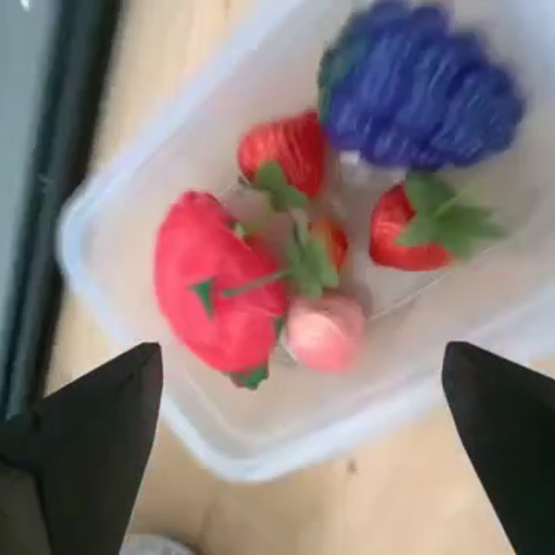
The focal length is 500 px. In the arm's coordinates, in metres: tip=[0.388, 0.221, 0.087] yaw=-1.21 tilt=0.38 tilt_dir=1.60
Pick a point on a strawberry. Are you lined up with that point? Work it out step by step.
Strawberry: pixel (430, 228)
Going straight down, the gripper lands at: (375, 279)
Offset right in the image ~ 0.021 m
Offset up in the image ~ 0.025 m
Image right, in the arm's axes = (cos(yaw), sin(yaw)) = (cos(-1.21), sin(-1.21)) = (0.353, -0.936)
Image up, in the arm's axes = (-sin(yaw), cos(yaw)) = (0.936, 0.353)
Move = offset right * image right + offset up * image up = 0.021 * (0.353, -0.936) + 0.025 * (0.936, 0.353) = (0.031, -0.011) m
Goal = tip + move = (0.388, 0.221) + (0.031, -0.011) = (0.419, 0.210) m
Distance to move = sqrt(0.031**2 + (-0.011)**2) = 0.033 m
Lined up (within 0.02 m)? 0.033 >= 0.02, so no
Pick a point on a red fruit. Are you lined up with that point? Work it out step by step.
Red fruit: pixel (285, 141)
Going straight down, the gripper lands at: (375, 279)
Offset right in the image ~ -0.027 m
Offset up in the image ~ 0.052 m
Image right, in the arm's axes = (cos(yaw), sin(yaw)) = (cos(-1.21), sin(-1.21)) = (0.353, -0.936)
Image up, in the arm's axes = (-sin(yaw), cos(yaw)) = (0.936, 0.353)
Move = offset right * image right + offset up * image up = -0.027 * (0.353, -0.936) + 0.052 * (0.936, 0.353) = (0.039, 0.044) m
Goal = tip + move = (0.388, 0.221) + (0.039, 0.044) = (0.427, 0.265) m
Distance to move = sqrt(0.039**2 + 0.044**2) = 0.059 m
Lined up (within 0.02 m)? 0.059 >= 0.02, so no
